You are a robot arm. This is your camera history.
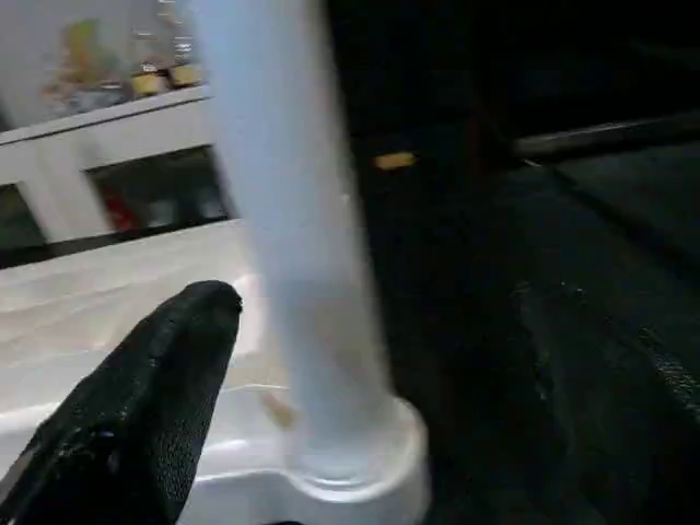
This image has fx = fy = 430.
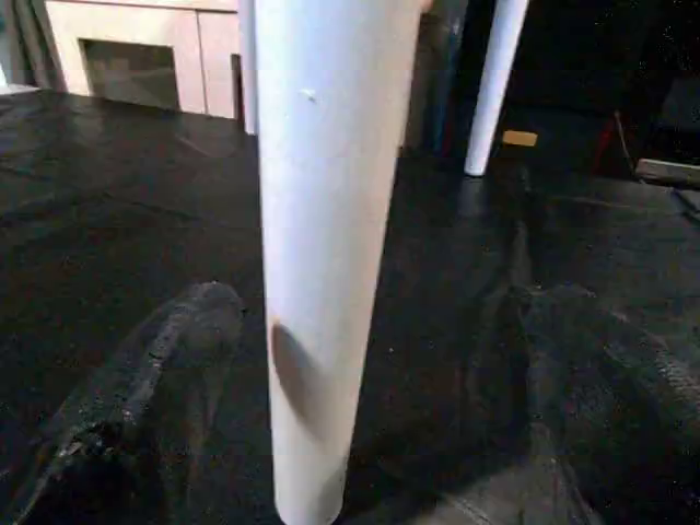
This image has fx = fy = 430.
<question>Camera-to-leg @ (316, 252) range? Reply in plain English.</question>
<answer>That's 0.093 m.</answer>
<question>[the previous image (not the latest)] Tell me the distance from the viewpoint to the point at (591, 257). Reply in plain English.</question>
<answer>It's about 0.334 m away.</answer>
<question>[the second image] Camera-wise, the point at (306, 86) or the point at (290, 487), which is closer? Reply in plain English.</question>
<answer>It's the point at (306, 86).</answer>
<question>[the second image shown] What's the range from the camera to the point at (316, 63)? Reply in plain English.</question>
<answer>Looks like 0.076 m.</answer>
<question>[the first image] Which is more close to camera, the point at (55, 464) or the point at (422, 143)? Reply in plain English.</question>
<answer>The point at (55, 464) is closest.</answer>
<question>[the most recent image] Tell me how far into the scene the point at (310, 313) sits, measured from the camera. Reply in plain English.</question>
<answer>The depth is 0.101 m.</answer>
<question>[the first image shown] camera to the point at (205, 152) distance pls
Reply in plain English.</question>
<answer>Around 0.782 m.</answer>
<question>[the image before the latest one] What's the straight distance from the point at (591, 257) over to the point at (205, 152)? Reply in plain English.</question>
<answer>My estimate is 0.667 m.</answer>
